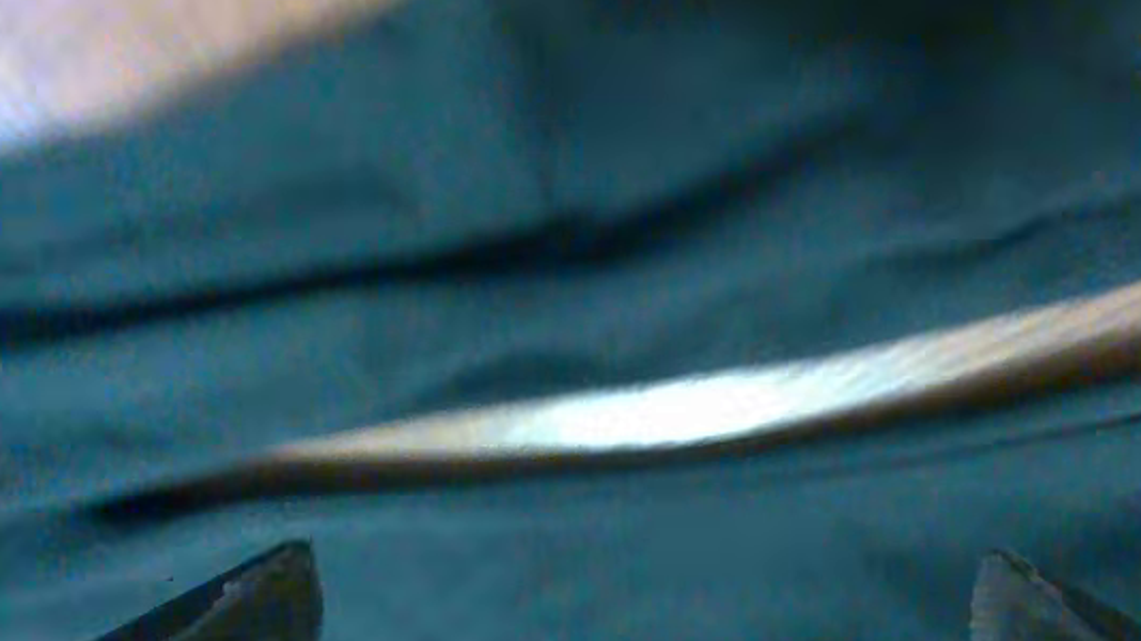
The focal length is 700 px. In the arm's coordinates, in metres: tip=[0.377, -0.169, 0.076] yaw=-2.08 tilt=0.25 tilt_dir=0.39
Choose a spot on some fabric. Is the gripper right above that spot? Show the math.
Fabric: pixel (639, 176)
Spot straight below the gripper: (715, 391)
Error right in the picture: about -0.019 m
Error up in the picture: about 0.053 m
Picture right, in the arm's axes = (cos(yaw), sin(yaw)) = (cos(-2.08), sin(-2.08)) = (-0.487, -0.873)
Picture up, in the arm's axes = (-sin(yaw), cos(yaw)) = (0.873, -0.487)
Move = error right * picture right + error up * picture up = -0.019 * (-0.487, -0.873) + 0.053 * (0.873, -0.487) = (0.056, -0.009) m
Target = tip + move = (0.377, -0.169) + (0.056, -0.009) = (0.433, -0.178) m
Length of the move = sqrt(0.056^2 + (-0.009)^2) = 0.057 m
Lined up (within 0.02 m)? 0.057 >= 0.02, so no
